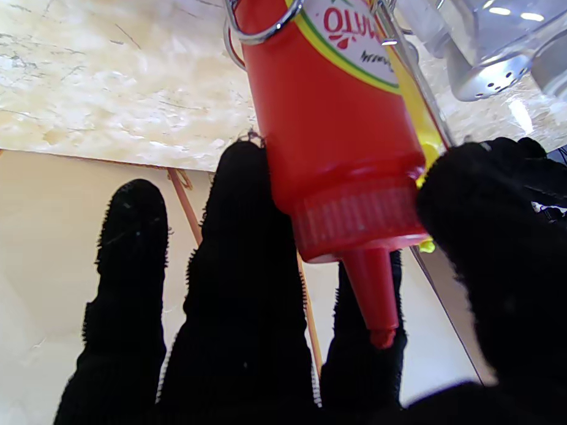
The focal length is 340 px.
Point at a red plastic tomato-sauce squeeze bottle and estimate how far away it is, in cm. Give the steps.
Location: (334, 125)
Edge pixels: (270, 174), (417, 138)
Size in the image = √((417 - 270)² + (174 - 138)²) = 151 px
Actual size ≈ 4.1 cm
Distance from the camera = focal length × actual size / size in the image = 340 × 4.1 / 151 = 9.2 cm
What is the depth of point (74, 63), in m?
0.211
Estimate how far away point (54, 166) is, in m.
0.266
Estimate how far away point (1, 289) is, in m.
0.205
